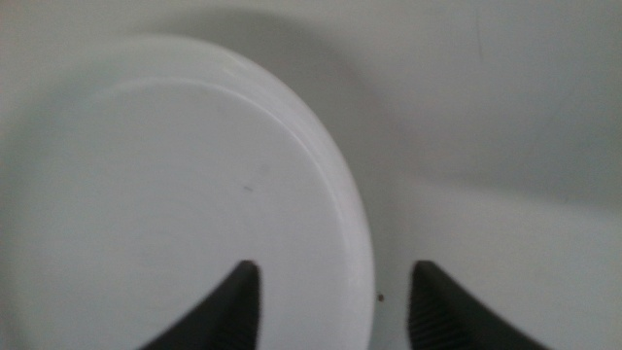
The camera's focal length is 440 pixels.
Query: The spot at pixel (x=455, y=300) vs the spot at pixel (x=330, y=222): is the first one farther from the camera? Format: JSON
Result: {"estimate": false}
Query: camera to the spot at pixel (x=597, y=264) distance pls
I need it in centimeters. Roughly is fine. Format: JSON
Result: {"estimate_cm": 17}
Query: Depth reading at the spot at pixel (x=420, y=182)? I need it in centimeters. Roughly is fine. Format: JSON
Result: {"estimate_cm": 19}
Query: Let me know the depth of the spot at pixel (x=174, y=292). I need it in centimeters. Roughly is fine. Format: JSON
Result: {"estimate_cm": 20}
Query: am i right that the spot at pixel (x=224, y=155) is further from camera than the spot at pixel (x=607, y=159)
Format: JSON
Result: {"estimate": true}
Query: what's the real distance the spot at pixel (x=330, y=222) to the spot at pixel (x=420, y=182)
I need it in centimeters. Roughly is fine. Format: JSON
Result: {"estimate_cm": 4}
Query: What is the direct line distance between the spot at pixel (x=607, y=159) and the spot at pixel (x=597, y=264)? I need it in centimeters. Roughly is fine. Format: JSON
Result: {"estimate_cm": 4}
